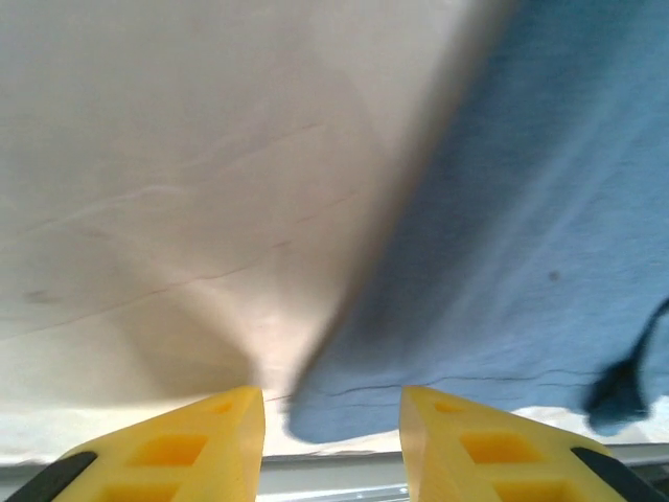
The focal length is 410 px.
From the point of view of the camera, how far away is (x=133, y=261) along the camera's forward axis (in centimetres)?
6.6

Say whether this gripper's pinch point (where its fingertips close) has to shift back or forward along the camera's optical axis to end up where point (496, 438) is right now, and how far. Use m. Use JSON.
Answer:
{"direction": "back", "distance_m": 0.022}

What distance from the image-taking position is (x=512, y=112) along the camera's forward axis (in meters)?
0.06

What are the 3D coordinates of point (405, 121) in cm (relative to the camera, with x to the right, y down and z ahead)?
(1.2, -2.0, 6.2)

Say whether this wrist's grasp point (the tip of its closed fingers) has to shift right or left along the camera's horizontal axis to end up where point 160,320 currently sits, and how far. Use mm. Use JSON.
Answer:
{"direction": "left", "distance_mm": 32}

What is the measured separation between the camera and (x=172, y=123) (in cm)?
5.3

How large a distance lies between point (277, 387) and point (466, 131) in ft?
0.24

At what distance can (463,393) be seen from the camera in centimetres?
12.1

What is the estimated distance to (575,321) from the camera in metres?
0.11

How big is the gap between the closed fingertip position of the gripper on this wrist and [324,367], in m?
0.009

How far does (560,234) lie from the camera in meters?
0.09

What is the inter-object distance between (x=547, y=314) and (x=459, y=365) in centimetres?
2.6

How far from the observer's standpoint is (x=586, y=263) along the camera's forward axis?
9.7 centimetres

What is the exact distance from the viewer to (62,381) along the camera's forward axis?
7.9cm

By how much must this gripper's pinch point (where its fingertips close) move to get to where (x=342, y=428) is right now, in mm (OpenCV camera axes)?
(3, 15, 24)

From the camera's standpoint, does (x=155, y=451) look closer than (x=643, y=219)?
Yes

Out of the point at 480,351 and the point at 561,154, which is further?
the point at 480,351

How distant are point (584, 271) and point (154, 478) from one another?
100mm

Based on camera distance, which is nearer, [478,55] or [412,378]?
[478,55]

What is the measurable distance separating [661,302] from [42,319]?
0.15 meters

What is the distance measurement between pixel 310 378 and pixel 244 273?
4.0 centimetres

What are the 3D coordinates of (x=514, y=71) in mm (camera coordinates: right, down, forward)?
(28, -27, 61)

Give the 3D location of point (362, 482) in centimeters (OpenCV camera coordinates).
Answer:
(1.4, 9.3, 16.4)

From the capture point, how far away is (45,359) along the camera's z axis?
74mm

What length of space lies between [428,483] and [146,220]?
0.06 meters
